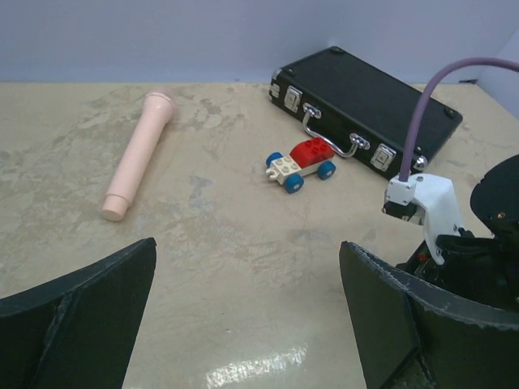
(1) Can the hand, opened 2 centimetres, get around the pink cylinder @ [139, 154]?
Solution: Nope
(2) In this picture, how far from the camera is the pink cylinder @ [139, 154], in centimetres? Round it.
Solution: Roughly 41 centimetres.
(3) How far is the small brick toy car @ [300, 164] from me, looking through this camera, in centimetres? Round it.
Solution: Its depth is about 45 centimetres.
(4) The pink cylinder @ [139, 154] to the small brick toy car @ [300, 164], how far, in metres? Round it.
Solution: The distance is about 0.22 metres.
